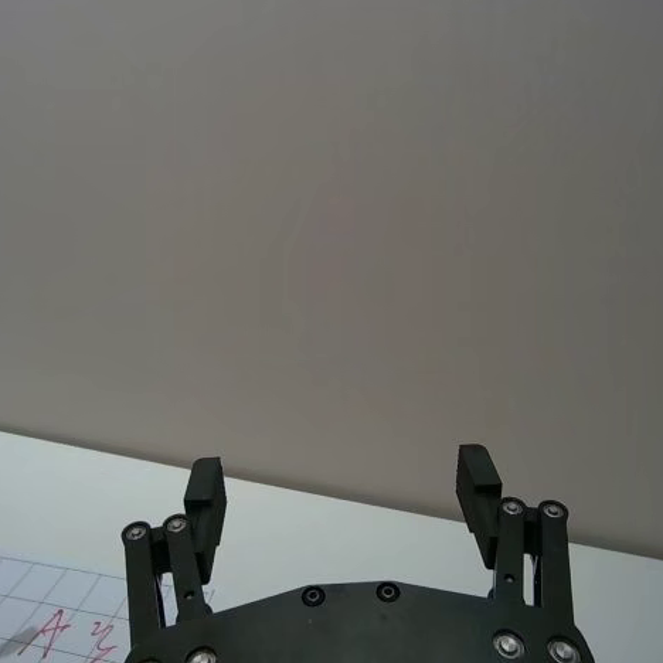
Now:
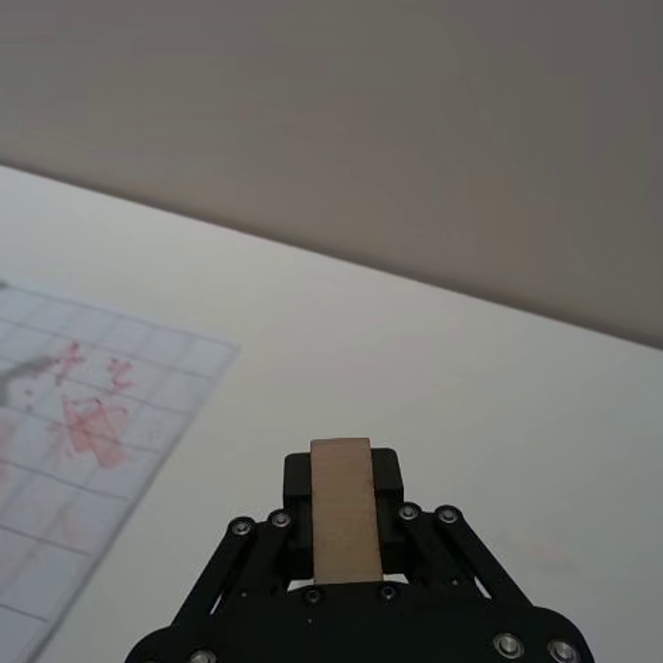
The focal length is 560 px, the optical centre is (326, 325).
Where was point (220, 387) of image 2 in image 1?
hidden
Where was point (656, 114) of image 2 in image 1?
[527, 367]
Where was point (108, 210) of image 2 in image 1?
[88, 466]
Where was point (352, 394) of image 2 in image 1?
hidden
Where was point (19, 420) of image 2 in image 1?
out of view
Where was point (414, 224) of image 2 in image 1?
[359, 457]
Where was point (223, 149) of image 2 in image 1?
[190, 406]
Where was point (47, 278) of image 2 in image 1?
[32, 543]
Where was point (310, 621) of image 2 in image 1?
on the gripper
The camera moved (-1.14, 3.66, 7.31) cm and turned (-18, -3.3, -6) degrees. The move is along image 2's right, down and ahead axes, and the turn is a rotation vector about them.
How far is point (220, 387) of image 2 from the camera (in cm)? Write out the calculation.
Same point in image 1: hidden, so can't triangulate
Estimated depth ≈ 33.3 cm
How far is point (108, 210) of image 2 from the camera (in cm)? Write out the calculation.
Same point in image 1: (88, 466)
Lens distortion: small
Corrected for the turn = (88, 466) rotated by (18, 3.3, 6) degrees = (126, 264)
Shift in y = 264 − 210 = 54 px
Pixels from centre = 264 − 325 = -61 px
Depth = (focal length × move down − pixels from centre × move ahead) ÷ shift = (560 × 3.66 − (-61) × 7.31) ÷ 54 = (2049.6 − (-445.91)) ÷ 54 = 2495.51 ÷ 54 = 46.2 cm
